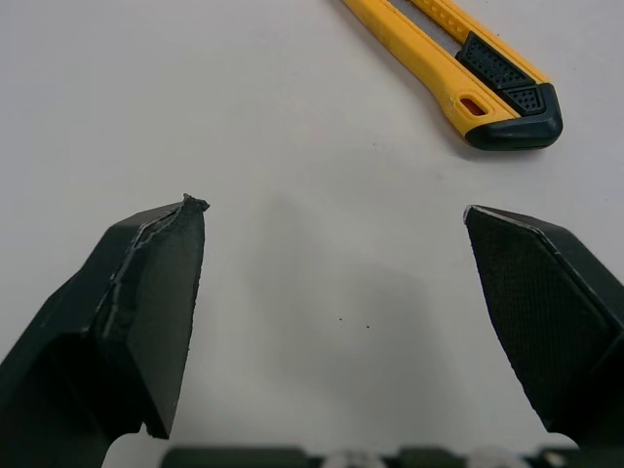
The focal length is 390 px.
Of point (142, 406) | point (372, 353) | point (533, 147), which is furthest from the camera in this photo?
point (533, 147)

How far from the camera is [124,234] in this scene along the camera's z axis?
0.221 ft

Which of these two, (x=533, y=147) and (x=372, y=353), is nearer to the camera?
(x=372, y=353)

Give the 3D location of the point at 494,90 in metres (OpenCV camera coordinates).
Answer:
(0.075, -0.058, 0.156)

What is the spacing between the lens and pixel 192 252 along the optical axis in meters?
0.09

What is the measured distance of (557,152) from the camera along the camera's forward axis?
14.7 cm

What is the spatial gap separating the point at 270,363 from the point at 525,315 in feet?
0.24

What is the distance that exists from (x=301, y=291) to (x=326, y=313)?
0.037ft

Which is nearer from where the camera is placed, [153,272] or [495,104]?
[153,272]

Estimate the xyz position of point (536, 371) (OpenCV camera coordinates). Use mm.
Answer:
(42, 26, 70)

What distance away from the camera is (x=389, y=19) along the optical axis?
18.0 centimetres

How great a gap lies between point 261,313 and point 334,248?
0.03 meters

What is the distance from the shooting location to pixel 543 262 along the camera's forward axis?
68mm

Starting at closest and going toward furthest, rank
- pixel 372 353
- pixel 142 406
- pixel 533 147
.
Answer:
pixel 142 406, pixel 372 353, pixel 533 147

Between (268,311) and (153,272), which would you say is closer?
(153,272)

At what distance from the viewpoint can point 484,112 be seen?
15.3cm

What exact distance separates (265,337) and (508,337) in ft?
0.23

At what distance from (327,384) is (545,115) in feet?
0.42

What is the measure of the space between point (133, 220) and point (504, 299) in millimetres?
78

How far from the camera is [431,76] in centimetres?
16.5

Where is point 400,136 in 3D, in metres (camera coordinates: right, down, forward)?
(0.037, -0.040, 0.159)

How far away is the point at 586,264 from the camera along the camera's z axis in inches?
2.48

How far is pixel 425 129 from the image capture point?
0.523 ft
